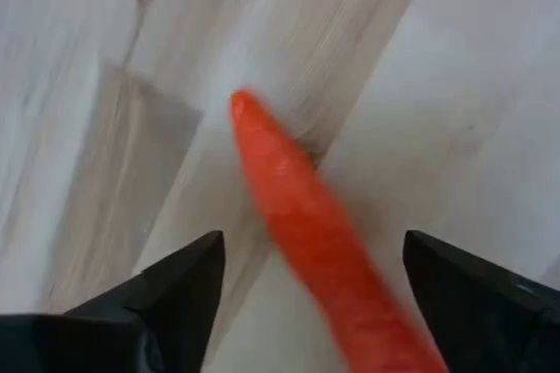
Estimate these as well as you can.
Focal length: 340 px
For the TCP to aim directly at the red pepper at pixel (382,345), the required in-plane correction is 1.9 centimetres right and 2.1 centimetres down.
